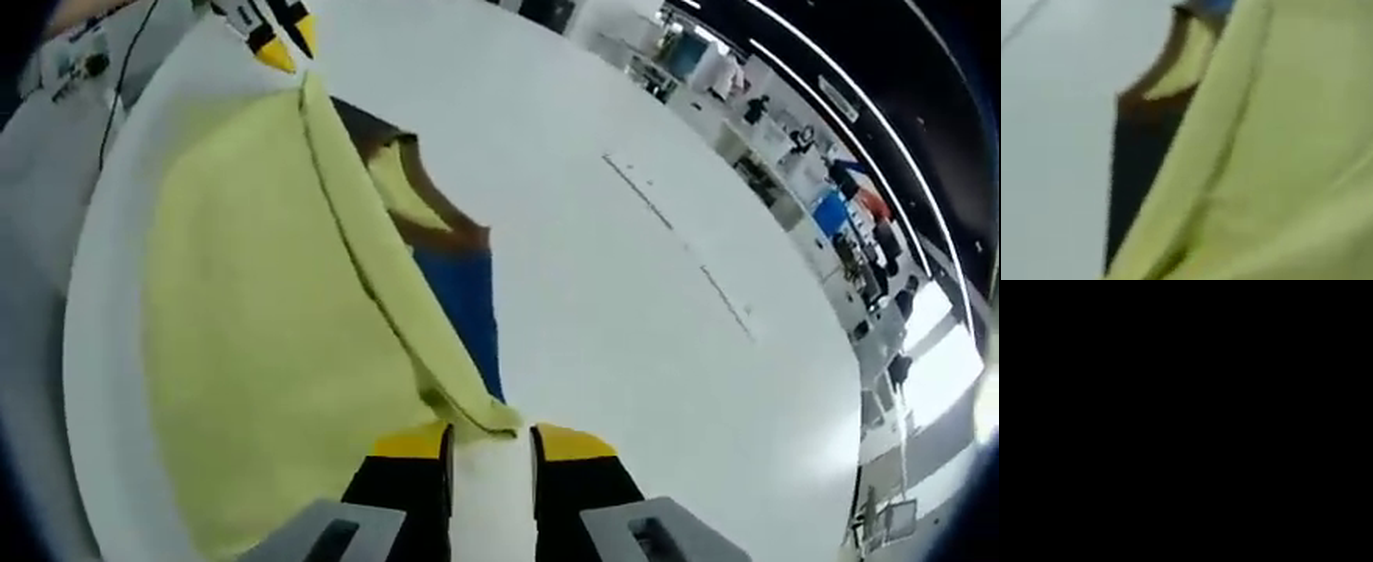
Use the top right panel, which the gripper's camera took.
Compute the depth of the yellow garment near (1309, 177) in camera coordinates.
17.1 cm, roughly.
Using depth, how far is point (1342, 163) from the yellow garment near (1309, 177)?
My estimate is 2.6 cm.
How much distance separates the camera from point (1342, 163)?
17.3 cm from the camera.
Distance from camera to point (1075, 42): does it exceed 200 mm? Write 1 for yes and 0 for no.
1
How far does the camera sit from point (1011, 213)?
Estimated at 19.1 cm.
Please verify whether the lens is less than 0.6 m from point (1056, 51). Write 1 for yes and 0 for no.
1
